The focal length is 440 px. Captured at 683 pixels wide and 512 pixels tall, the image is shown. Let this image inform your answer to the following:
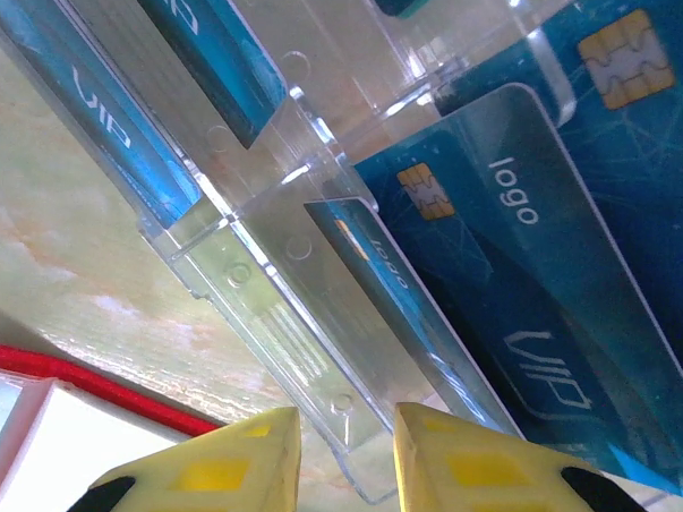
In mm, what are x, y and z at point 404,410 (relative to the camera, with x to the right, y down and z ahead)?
(12, 30, 86)

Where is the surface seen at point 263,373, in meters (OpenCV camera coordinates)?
(-0.028, 0.042, 0.160)

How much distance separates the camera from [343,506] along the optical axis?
6.91 inches

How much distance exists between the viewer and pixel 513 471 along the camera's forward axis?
68 millimetres

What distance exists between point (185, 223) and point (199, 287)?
0.022m

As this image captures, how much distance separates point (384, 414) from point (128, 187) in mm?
121

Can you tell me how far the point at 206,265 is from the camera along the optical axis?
0.149 meters

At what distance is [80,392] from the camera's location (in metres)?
0.150

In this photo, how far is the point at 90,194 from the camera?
14.1 centimetres

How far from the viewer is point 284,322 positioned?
157 mm

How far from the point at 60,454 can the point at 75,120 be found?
112mm

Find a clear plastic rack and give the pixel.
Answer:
(280, 287)

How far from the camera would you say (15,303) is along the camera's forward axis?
0.477 feet

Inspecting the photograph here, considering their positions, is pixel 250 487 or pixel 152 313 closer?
pixel 250 487

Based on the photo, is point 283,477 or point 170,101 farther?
point 170,101

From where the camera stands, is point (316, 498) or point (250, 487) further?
point (316, 498)

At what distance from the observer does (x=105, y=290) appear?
0.148m

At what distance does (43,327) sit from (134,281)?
0.035 meters
